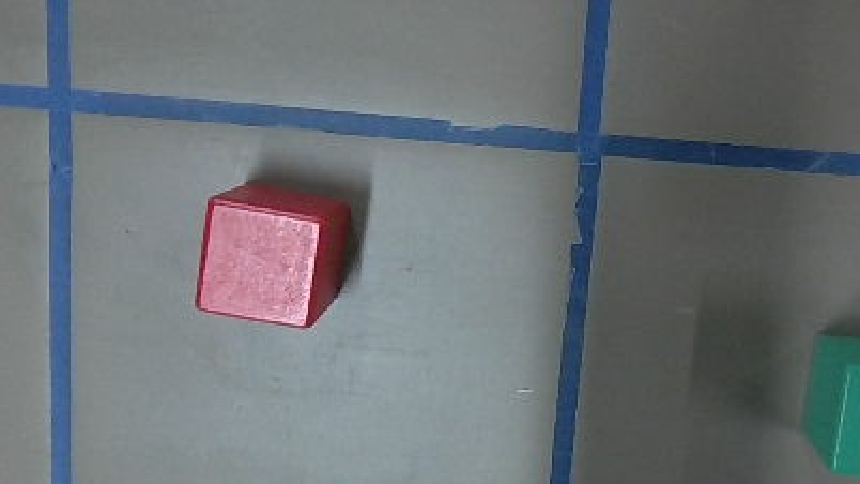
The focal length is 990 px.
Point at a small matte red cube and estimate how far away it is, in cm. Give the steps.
Location: (272, 260)
Endpoints: (204, 244), (343, 265)
Span in pixels = √((343 − 204)² + (265 − 244)²) = 141 px
Actual span ≈ 6.3 cm
Distance from the camera = focal length × actual span ÷ span in pixels = 990 × 6.3 ÷ 141 = 44.2 cm
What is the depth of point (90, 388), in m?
0.470
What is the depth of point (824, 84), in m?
0.438
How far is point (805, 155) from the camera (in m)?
0.444
